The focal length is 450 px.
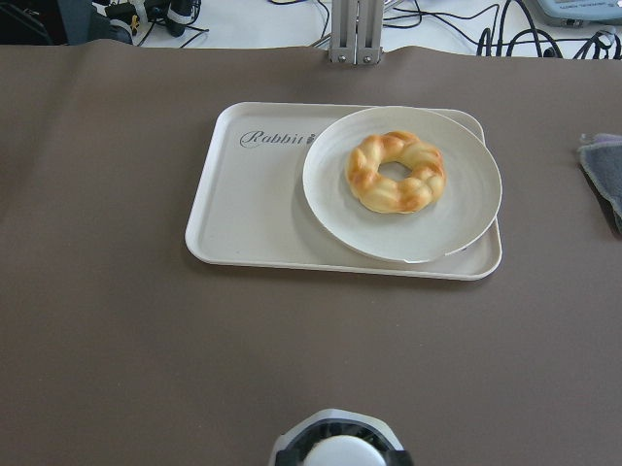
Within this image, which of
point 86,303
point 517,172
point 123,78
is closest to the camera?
point 86,303

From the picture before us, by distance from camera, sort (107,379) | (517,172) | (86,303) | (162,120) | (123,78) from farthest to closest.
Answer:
1. (123,78)
2. (162,120)
3. (517,172)
4. (86,303)
5. (107,379)

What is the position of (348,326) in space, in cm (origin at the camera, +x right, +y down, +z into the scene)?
(3.3, 8.2, 40.4)

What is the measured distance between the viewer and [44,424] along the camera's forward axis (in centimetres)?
36.7

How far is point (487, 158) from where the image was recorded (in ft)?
1.548

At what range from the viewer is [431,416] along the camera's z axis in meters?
0.361

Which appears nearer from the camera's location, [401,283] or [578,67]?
[401,283]

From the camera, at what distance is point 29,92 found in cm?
58.8

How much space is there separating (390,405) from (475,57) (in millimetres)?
463

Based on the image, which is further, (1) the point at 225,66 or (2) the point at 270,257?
(1) the point at 225,66

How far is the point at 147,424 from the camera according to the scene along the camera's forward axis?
36.5cm

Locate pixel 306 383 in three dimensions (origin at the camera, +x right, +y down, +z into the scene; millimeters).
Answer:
(-4, 124, 378)

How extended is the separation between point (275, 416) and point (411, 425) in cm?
10.9

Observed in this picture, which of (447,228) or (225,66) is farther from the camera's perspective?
(225,66)

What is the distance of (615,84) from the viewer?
561mm

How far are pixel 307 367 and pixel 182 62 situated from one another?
448 millimetres

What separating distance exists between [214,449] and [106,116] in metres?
0.415

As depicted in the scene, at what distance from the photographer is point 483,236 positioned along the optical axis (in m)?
0.445

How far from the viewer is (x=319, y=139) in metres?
0.487

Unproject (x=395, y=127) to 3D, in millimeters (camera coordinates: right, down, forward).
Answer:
(96, -124, 518)

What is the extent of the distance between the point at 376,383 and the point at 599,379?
0.184 metres

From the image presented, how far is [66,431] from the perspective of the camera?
364mm

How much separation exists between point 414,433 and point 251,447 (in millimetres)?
128
